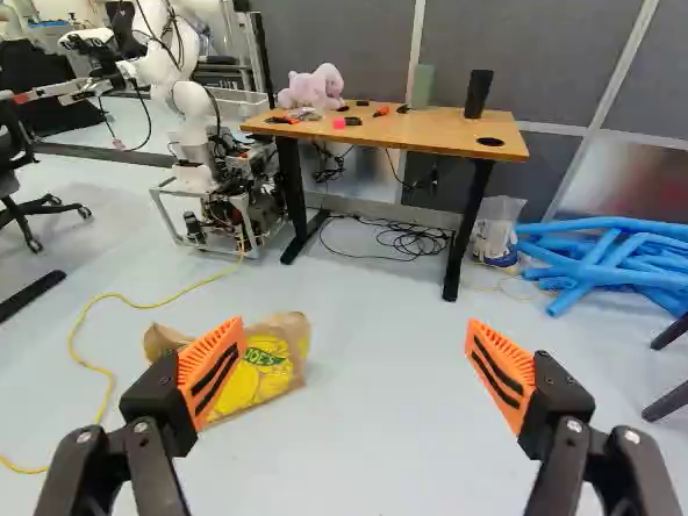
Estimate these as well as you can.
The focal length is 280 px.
1. From the camera, how far is the wooden table @ (x=437, y=135)?
1. 1717 mm 2. 994 mm
2.
2. Which is closer to where the photo was taken from, the pink plush toy @ (x=310, y=88) or the bag @ (x=269, y=365)?
1. the pink plush toy 2. the bag
2.
3. What's the depth to the point at (x=628, y=141)?
1. 520 mm 2. 5412 mm 3. 1135 mm 4. 2478 mm
3.
4. The black cup @ (x=479, y=93) and the wooden table @ (x=437, y=135): distance?
1. 317 mm 2. 185 mm
1.
